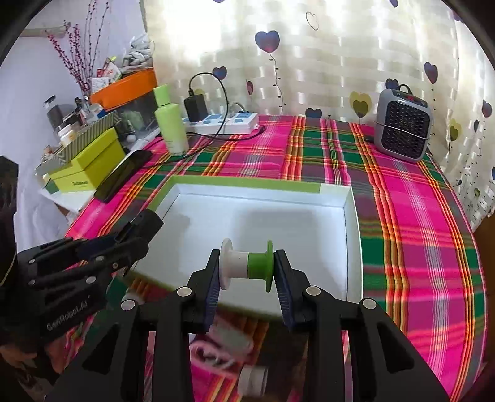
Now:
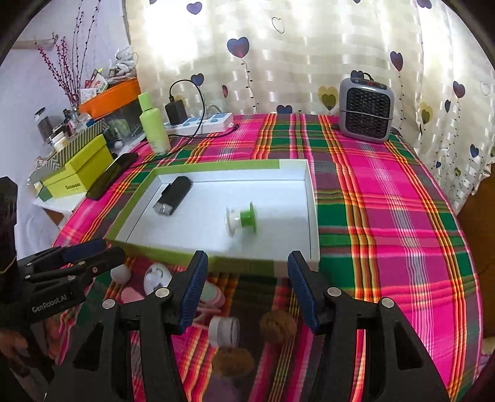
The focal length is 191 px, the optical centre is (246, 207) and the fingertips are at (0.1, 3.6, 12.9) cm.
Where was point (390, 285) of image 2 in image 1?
[415, 329]
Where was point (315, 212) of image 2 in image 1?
[360, 251]
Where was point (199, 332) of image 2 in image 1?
[221, 381]
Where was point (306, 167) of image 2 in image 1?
[348, 195]
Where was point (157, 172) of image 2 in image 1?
[175, 180]
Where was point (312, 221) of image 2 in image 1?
[353, 259]
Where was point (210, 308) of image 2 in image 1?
[238, 358]
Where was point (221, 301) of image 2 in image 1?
[249, 348]
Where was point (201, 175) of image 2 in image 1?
[228, 190]
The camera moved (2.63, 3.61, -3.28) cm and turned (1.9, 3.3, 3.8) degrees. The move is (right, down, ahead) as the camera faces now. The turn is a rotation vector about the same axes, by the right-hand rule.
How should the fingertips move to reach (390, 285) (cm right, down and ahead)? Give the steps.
Same point in image 1: (415, 329)
Lens distortion: too large to triangulate
Depth ≈ 13.7 cm
Right of the camera ≈ 14.3 cm
Down from the camera ≈ 7.7 cm
Offset = (right, down, depth) − fingertips = (14.3, 7.7, 13.7) − (0.1, 3.6, 12.9) = (14.2, 4.1, 0.8) cm
Between the fingers? no
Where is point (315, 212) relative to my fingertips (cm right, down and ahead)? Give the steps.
Same point in image 1: (360, 251)
Lens distortion: too large to triangulate
Depth ≈ 17.3 cm
Right of the camera ≈ 6.6 cm
Down from the camera ≈ 0.5 cm
Offset = (right, down, depth) − fingertips = (6.6, 0.5, 17.3) − (0.1, 3.6, 12.9) = (6.5, -3.1, 4.4) cm
Between the fingers? no
